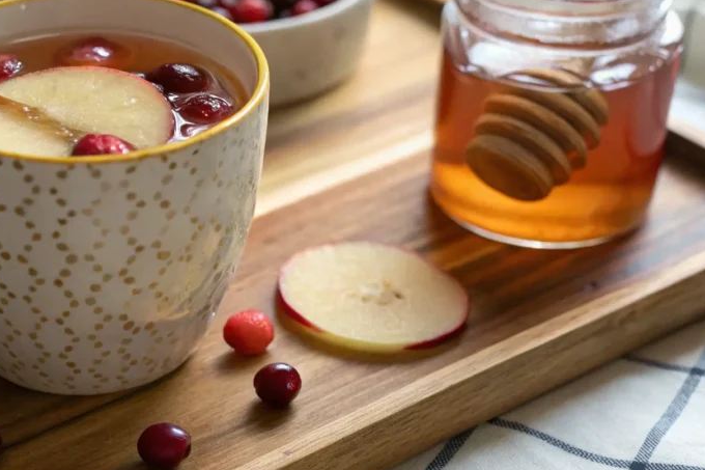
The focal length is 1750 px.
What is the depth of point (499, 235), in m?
0.55
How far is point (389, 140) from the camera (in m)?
0.60
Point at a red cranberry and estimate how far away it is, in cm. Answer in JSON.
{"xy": [92, 53], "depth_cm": 48.1}
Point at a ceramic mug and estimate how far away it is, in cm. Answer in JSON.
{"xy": [56, 218], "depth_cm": 42.5}
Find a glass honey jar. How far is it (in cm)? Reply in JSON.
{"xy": [555, 85], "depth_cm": 53.0}
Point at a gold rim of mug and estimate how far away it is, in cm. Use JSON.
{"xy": [92, 159], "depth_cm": 41.8}
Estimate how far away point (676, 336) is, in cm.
52.6
